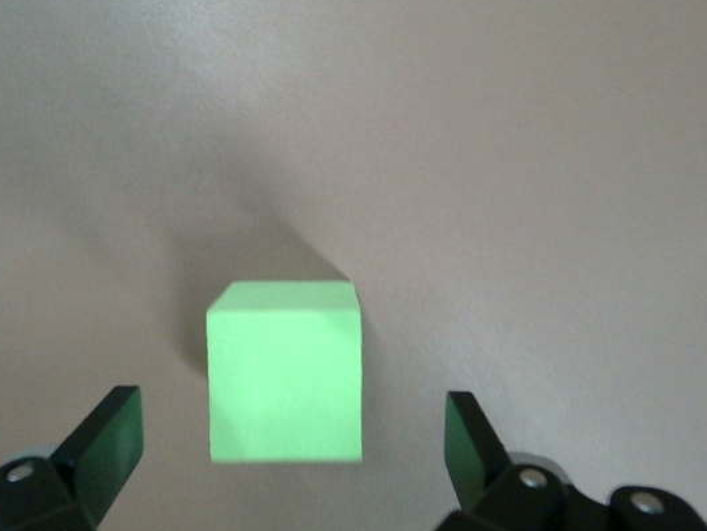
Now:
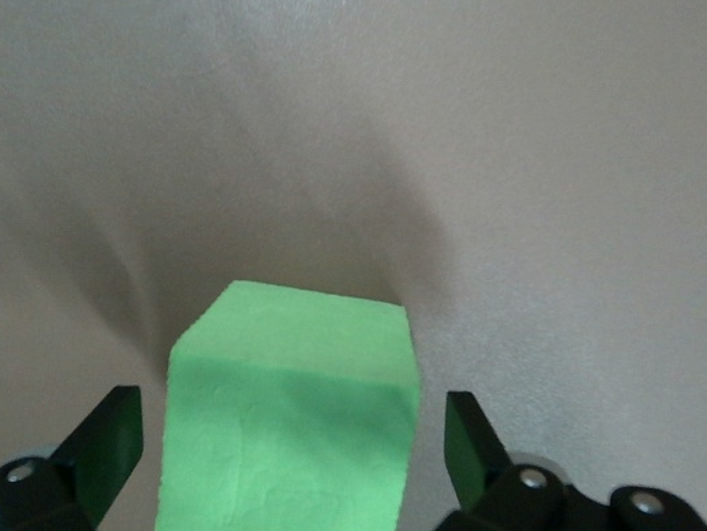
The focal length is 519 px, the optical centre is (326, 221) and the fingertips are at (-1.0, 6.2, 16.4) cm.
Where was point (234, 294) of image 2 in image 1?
[235, 288]
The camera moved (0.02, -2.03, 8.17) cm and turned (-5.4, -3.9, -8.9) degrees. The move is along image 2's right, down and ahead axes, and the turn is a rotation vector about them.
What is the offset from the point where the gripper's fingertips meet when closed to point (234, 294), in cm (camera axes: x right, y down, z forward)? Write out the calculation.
Match in image 1: (235, 288)
Lens distortion: small
Corrected for the turn = (235, 288) rotated by (5.4, 3.9, 8.9) degrees = (266, 227)
Parallax in y = 227 - 294 = -67 px
Pixels from centre = 227 - 221 = 6 px
Depth = (focal length * move down - pixels from centre * move ahead) / parallax = (519 * (-2.03) - 6 * 8.17) / (-67) = (-1053.57 - 49.02) / (-67) = -1102.59 / (-67) = 16.5 cm
Right of the camera = (x - centre x) * depth / focal length = (234 - 326) * 16.5 / 519 = -2.9 cm
Down from the camera = (y - centre y) * depth / focal length = (294 - 221) * 16.5 / 519 = 2.3 cm
Offset = (right, down, depth) - fingertips = (-2.9, 2.3, 16.5) - (-1.0, 6.2, 16.4) = (-1.9, -3.9, 0.1) cm
Between the fingers? no
